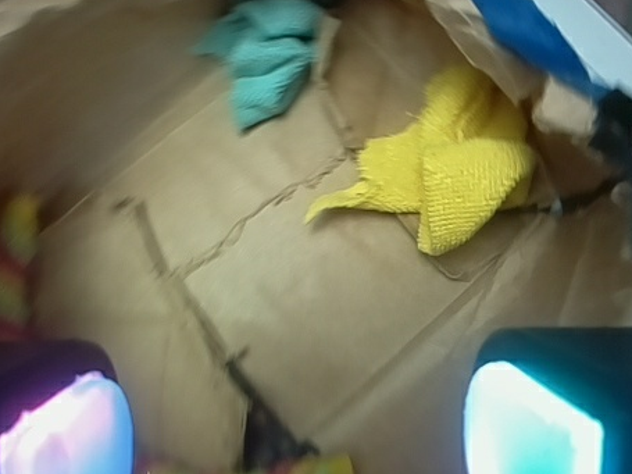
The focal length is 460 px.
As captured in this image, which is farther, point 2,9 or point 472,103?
point 472,103

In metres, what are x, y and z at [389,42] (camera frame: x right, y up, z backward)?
(0.038, 0.100, -0.233)

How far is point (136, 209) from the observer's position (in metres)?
0.22

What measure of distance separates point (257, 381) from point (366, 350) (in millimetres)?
51

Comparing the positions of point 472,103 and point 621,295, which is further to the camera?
point 472,103

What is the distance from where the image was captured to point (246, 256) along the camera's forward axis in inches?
8.49

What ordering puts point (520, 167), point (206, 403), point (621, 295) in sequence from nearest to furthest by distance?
point (621, 295) < point (520, 167) < point (206, 403)

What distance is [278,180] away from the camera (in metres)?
0.22

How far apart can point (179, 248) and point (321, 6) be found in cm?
13.7

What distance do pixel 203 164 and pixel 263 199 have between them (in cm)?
3.5

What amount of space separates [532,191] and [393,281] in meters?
0.07

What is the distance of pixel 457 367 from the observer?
21.1 centimetres

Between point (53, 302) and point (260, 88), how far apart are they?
0.14m

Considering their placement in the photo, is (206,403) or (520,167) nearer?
(520,167)

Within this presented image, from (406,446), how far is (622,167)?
0.487 feet

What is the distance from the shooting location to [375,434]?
0.21 meters

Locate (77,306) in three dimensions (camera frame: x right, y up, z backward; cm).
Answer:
(-11.2, -3.3, -20.7)

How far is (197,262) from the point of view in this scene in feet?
0.70

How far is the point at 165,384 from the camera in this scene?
204 millimetres

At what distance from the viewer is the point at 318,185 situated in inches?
8.76

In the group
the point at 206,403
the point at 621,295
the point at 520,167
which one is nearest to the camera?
the point at 621,295

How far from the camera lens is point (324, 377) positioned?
8.21 inches

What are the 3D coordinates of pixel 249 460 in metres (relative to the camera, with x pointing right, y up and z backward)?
(-0.029, -0.097, -0.200)
